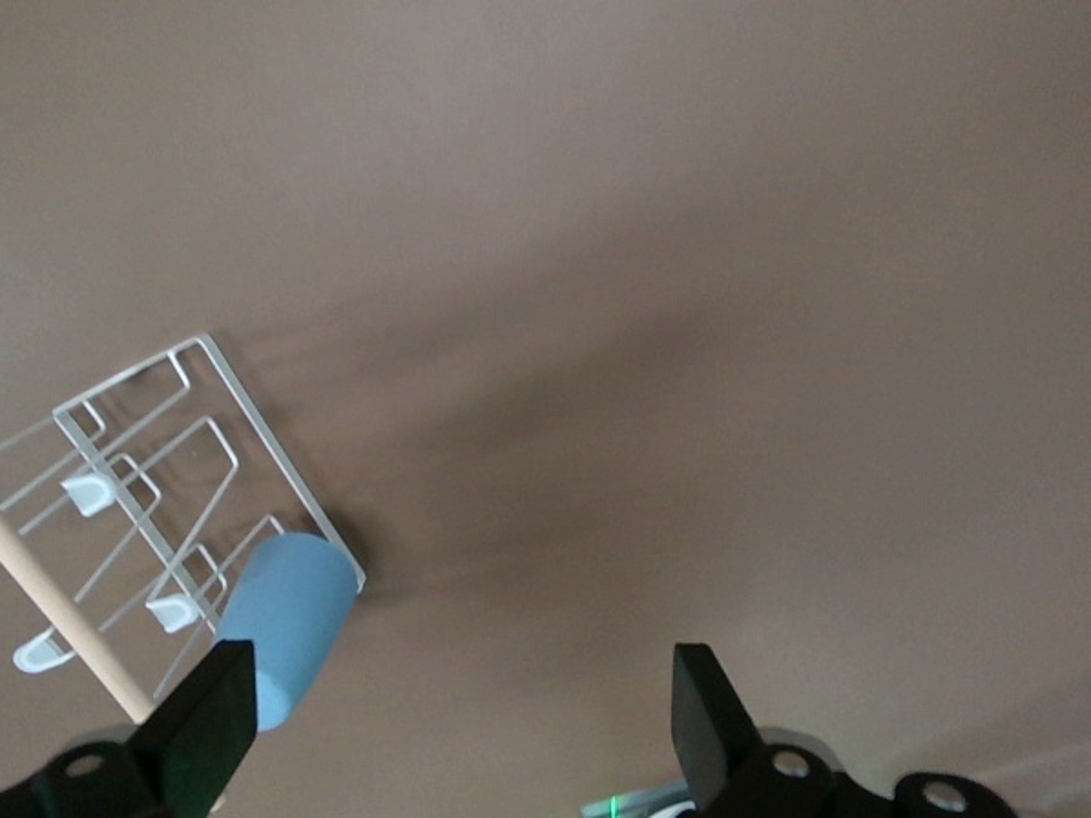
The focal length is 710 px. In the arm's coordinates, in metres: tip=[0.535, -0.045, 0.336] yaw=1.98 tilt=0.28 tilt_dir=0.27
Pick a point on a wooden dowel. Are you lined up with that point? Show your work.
Wooden dowel: pixel (39, 585)
Spot straight below the gripper: (515, 303)
Offset right in the image ≈ -0.242 m
Offset up in the image ≈ -0.102 m
Image right, in the arm's axes = (cos(yaw), sin(yaw)) = (cos(1.98), sin(1.98)) = (-0.398, 0.917)
Image up, in the arm's axes = (-sin(yaw), cos(yaw)) = (-0.917, -0.398)
Move = offset right * image right + offset up * image up = -0.242 * (-0.398, 0.917) + (-0.102) * (-0.917, -0.398) = (0.190, -0.181) m
Target = tip + move = (0.535, -0.045) + (0.190, -0.181) = (0.725, -0.226) m
Length of the move = sqrt(0.190^2 + (-0.181)^2) = 0.262 m
Lined up (within 0.02 m)? 0.262 >= 0.02, so no
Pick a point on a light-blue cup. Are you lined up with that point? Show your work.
Light-blue cup: pixel (289, 627)
Spot straight below the gripper: (515, 303)
Offset right in the image ≈ -0.131 m
Offset up in the image ≈ -0.160 m
Image right, in the arm's axes = (cos(yaw), sin(yaw)) = (cos(1.98), sin(1.98)) = (-0.398, 0.917)
Image up, in the arm's axes = (-sin(yaw), cos(yaw)) = (-0.917, -0.398)
Move = offset right * image right + offset up * image up = -0.131 * (-0.398, 0.917) + (-0.160) * (-0.917, -0.398) = (0.199, -0.056) m
Target = tip + move = (0.535, -0.045) + (0.199, -0.056) = (0.734, -0.101) m
Length of the move = sqrt(0.199^2 + (-0.056)^2) = 0.207 m
Lined up (within 0.02 m)? 0.207 >= 0.02, so no
